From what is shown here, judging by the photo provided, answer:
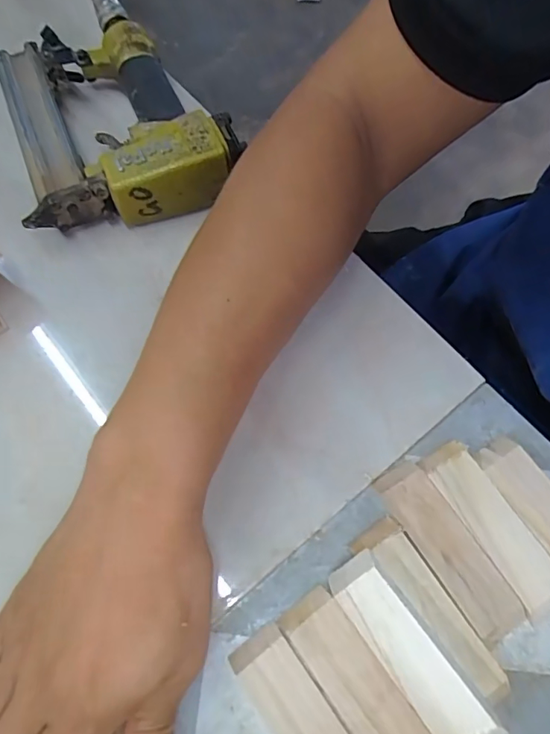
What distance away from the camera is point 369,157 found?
0.26 meters

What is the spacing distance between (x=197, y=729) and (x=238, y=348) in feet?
0.62

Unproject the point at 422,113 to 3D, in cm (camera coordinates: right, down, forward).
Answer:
(7.4, -12.8, 23.9)

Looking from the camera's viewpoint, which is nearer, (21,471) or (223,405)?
(223,405)

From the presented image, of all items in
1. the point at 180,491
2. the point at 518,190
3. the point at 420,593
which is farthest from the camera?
the point at 518,190

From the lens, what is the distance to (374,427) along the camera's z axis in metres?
0.30

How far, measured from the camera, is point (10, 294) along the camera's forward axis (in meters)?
0.32

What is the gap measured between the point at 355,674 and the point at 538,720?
0.09 m

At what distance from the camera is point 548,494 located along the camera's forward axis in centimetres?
28.4

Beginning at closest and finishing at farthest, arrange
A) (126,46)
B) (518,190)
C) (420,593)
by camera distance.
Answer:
(420,593) < (126,46) < (518,190)

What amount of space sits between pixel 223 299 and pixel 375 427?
131 millimetres

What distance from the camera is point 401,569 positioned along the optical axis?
26.4cm

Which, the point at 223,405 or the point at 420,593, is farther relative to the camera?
the point at 420,593

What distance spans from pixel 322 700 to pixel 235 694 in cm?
4.4

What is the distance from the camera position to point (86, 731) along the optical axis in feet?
0.67

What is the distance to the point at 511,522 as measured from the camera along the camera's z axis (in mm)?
276

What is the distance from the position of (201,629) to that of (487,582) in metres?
0.15

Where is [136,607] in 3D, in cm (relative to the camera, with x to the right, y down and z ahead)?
(-6.0, 10.3, 20.7)

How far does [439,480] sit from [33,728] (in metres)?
0.23

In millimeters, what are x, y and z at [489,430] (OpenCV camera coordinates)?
(134, 39, 306)

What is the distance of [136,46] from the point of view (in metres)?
0.36

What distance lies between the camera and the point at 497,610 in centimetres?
25.8
